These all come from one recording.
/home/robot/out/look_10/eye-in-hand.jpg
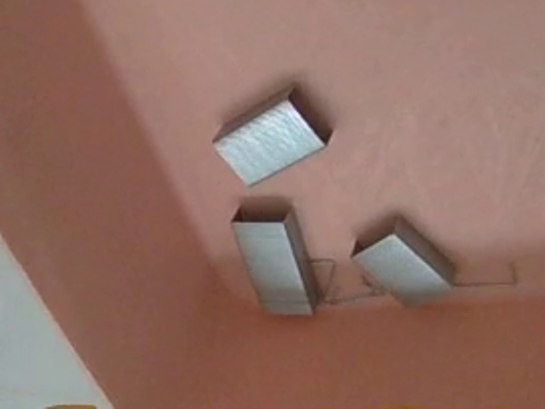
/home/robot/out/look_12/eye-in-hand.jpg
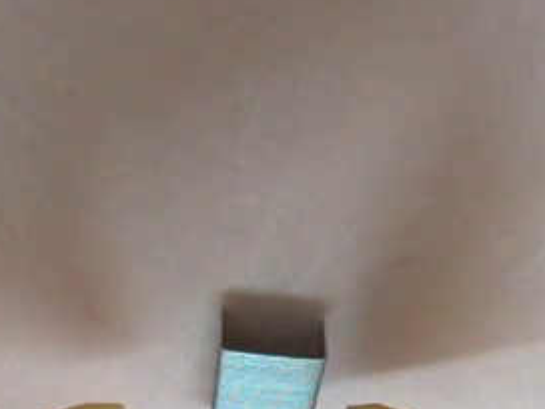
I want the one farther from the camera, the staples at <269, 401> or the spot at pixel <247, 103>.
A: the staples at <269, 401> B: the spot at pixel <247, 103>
A: the staples at <269, 401>
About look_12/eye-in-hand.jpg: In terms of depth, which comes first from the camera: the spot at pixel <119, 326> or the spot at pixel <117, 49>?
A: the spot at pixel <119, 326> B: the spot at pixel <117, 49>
B: the spot at pixel <117, 49>
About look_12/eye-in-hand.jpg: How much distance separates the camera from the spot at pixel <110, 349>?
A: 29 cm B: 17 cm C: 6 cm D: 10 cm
D: 10 cm
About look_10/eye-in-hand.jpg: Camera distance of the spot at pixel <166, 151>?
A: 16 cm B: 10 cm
A: 16 cm
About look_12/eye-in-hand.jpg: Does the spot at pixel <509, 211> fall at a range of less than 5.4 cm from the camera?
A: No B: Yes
A: No
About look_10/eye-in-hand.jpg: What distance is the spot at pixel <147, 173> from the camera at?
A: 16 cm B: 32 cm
A: 16 cm
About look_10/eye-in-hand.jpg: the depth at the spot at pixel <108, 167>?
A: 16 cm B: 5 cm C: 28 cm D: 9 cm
A: 16 cm
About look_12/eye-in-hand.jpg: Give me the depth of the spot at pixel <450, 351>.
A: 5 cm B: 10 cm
B: 10 cm
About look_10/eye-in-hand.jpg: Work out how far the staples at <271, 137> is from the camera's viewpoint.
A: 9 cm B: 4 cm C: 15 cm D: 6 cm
C: 15 cm
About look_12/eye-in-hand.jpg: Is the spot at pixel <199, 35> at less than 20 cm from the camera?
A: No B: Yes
B: Yes
